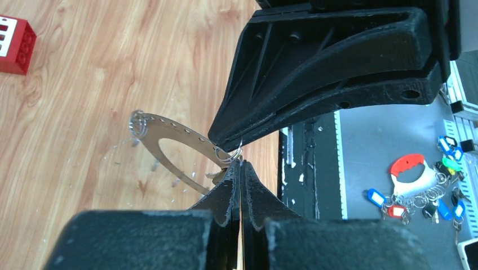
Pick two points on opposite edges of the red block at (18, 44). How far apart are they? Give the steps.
Actual size: about 6.8 cm
Edges: (18, 18), (18, 73)
Size in pixels = 73 - 18 = 55 px
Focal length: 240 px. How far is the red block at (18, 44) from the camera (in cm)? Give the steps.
Depth = focal length * actual size / size in pixels = 240 * 6.8 / 55 = 29.7 cm
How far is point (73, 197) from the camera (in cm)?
29.8
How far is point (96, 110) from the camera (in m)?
0.34
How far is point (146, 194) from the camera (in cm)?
32.8
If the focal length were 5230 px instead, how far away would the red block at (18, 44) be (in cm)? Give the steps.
Depth = focal length * actual size / size in pixels = 5230 * 6.8 / 55 = 646.6 cm
